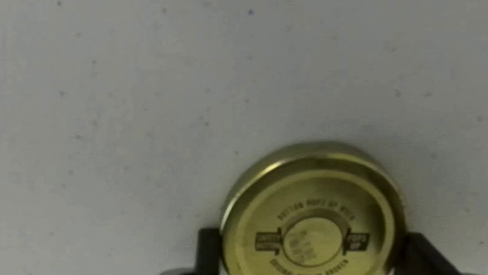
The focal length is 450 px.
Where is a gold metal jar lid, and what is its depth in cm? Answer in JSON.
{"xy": [314, 216], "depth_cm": 15.4}
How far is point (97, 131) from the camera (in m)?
0.145
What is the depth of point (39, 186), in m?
0.153
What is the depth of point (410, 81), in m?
0.141
